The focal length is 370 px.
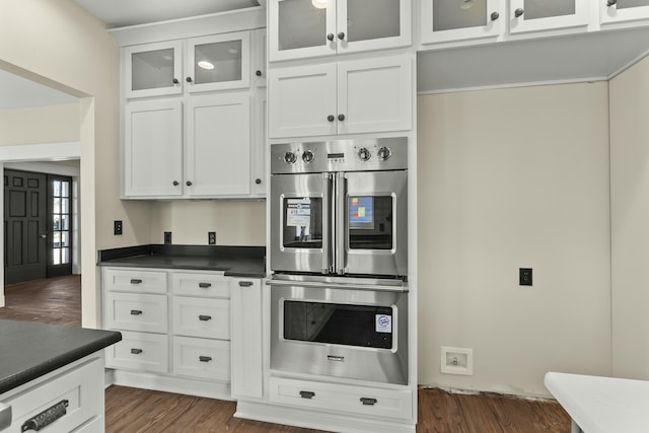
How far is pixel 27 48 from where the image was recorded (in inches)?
86.8

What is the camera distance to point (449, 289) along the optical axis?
8.32 ft

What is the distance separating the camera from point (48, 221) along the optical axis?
7066mm

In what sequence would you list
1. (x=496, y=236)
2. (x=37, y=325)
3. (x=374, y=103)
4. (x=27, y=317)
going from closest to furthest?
(x=37, y=325), (x=374, y=103), (x=496, y=236), (x=27, y=317)

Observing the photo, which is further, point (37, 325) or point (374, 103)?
point (374, 103)

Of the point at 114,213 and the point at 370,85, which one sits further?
the point at 114,213

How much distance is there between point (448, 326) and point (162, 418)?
192 cm

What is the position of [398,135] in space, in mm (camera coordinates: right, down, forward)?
(399, -440, 2000)

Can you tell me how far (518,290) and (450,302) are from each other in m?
0.44

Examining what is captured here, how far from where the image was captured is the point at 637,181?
2.01 metres

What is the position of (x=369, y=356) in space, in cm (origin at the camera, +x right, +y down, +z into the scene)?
(25, 76, 201)

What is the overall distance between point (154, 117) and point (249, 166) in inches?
34.7

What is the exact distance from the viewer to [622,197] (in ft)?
7.07

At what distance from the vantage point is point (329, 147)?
6.81 ft

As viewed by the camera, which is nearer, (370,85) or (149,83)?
(370,85)

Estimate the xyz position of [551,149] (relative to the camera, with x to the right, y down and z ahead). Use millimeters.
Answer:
(1460, -431, 2377)

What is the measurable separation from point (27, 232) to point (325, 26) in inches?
280

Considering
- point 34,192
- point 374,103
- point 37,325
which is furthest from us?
point 34,192

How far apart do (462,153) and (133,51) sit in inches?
102

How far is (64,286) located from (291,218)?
6096 millimetres

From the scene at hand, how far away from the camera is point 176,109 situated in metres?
2.74

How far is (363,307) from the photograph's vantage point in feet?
6.66

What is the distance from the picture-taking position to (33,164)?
6.64 metres
